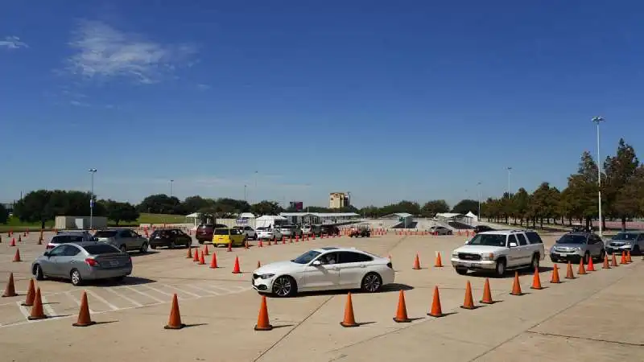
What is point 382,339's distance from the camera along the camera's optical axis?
962 cm

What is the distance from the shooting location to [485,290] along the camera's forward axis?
14000 millimetres

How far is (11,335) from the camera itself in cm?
998

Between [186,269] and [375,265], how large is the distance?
10.4m

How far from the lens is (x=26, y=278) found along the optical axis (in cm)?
1969

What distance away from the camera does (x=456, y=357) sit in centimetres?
840

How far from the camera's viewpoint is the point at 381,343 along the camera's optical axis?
30.3 ft

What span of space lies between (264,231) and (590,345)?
138ft

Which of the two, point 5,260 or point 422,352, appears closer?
point 422,352

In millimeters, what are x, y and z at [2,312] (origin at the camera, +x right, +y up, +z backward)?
(-7573, -3115, -12508)

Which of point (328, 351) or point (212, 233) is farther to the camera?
point (212, 233)

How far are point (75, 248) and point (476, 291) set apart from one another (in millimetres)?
13460

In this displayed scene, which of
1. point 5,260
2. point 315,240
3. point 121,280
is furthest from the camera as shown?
point 315,240

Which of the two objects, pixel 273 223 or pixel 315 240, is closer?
pixel 315 240

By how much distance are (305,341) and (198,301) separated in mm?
5644

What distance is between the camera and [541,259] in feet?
74.8

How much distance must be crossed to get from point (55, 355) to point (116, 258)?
32.5 feet

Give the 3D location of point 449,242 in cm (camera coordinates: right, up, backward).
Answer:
(1157, -559, -4794)

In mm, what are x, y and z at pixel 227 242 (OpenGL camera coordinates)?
(-7003, -4559, -39125)

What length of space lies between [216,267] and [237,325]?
12820 millimetres

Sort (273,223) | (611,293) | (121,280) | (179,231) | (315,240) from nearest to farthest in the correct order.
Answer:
(611,293) → (121,280) → (179,231) → (315,240) → (273,223)

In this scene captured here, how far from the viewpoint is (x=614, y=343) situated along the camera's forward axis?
9.40 metres

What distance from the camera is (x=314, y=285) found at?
15078 mm
